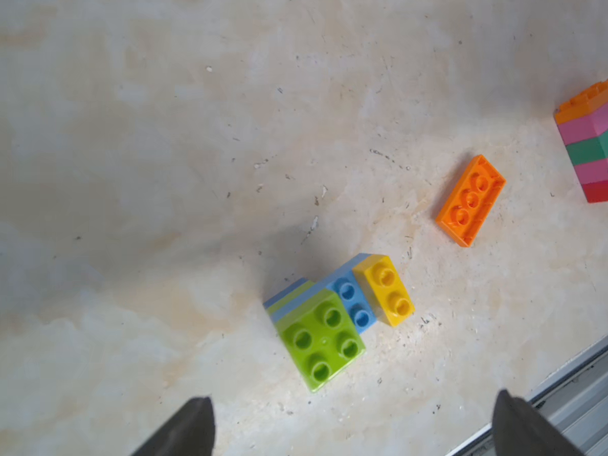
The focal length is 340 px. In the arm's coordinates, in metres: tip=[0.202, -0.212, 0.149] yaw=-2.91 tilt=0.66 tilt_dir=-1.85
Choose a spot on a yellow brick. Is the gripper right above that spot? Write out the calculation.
Yellow brick: at (377, 275)
Spot straight below the gripper: (295, 348)
Error right in the picture ≈ 0.039 m
Error up in the picture ≈ 0.029 m
Picture right, in the arm's axes = (cos(yaw), sin(yaw)) = (cos(-2.91), sin(-2.91)) = (-0.973, -0.230)
Picture up, in the arm's axes = (-sin(yaw), cos(yaw)) = (0.230, -0.973)
Move = error right * picture right + error up * picture up = 0.039 * (-0.973, -0.230) + 0.029 * (0.230, -0.973) = (-0.031, -0.037) m
Target = tip + move = (0.202, -0.212) + (-0.031, -0.037) = (0.171, -0.249) m
Distance to move = sqrt((-0.031)^2 + (-0.037)^2) = 0.048 m
Lined up (within 0.02 m)? 0.048 >= 0.02, so no
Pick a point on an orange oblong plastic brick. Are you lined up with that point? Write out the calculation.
Orange oblong plastic brick: at (469, 204)
Spot straight below the gripper: (295, 348)
Error right in the picture ≈ 0.152 m
Error up in the picture ≈ 0.074 m
Picture right, in the arm's axes = (cos(yaw), sin(yaw)) = (cos(-2.91), sin(-2.91)) = (-0.973, -0.230)
Picture up, in the arm's axes = (-sin(yaw), cos(yaw)) = (0.230, -0.973)
Move = error right * picture right + error up * picture up = 0.152 * (-0.973, -0.230) + 0.074 * (0.230, -0.973) = (-0.131, -0.107) m
Target = tip + move = (0.202, -0.212) + (-0.131, -0.107) = (0.071, -0.319) m
Distance to move = sqrt((-0.131)^2 + (-0.107)^2) = 0.169 m
Lined up (within 0.02 m)? 0.169 >= 0.02, so no
